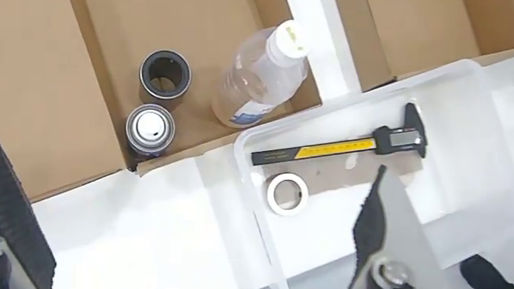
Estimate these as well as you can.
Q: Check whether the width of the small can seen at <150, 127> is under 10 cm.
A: yes
